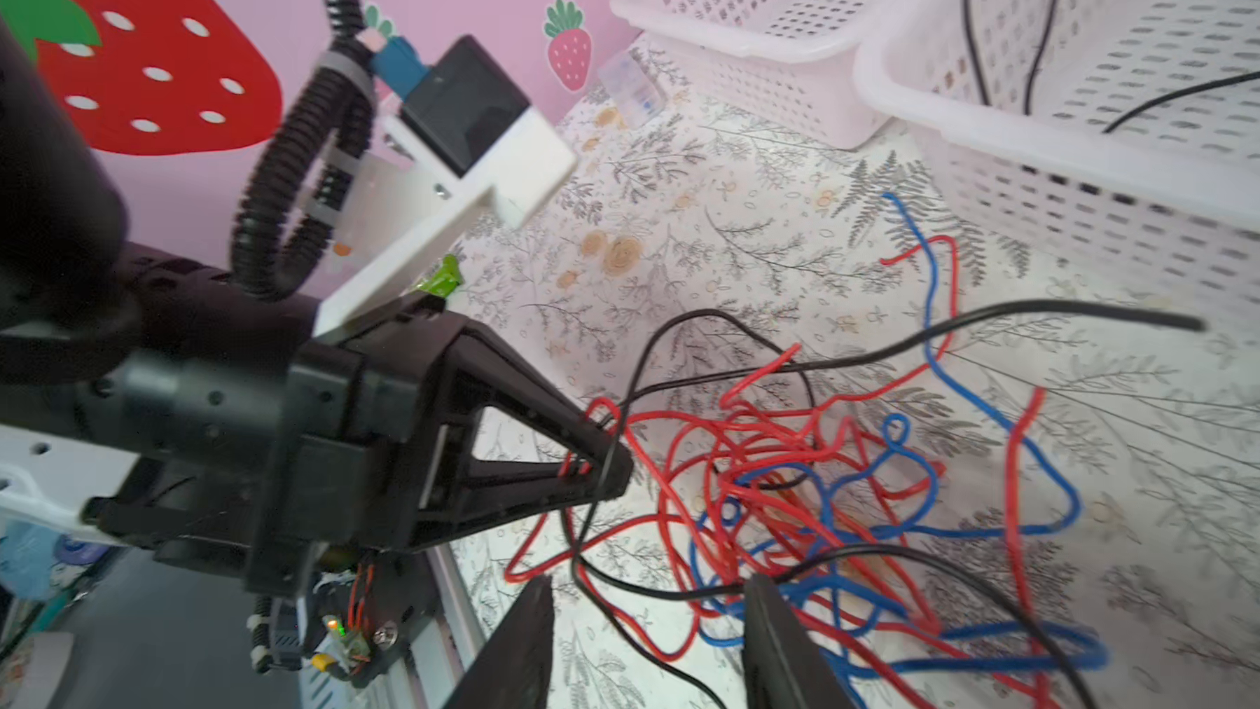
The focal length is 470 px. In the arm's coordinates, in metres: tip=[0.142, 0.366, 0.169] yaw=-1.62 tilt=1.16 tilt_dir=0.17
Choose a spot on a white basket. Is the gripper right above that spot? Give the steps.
White basket: pixel (1191, 200)
Where the gripper would land: (804, 658)
Gap right in the picture ≈ 0.147 m
Gap up in the picture ≈ 0.088 m
Picture right, in the arm's axes = (cos(yaw), sin(yaw)) = (cos(-1.62), sin(-1.62)) = (-0.049, -0.999)
Picture up, in the arm's axes = (-sin(yaw), cos(yaw)) = (0.999, -0.049)
Move = gap right · picture right + gap up · picture up = 0.147 · (-0.049, -0.999) + 0.088 · (0.999, -0.049) = (0.081, -0.151) m
New position = tip + move = (0.142, 0.366) + (0.081, -0.151) = (0.223, 0.215) m
Length of the move = √(0.081² + (-0.151)²) = 0.171 m
Lined up (within 0.02 m)? 0.171 ≥ 0.02, so no
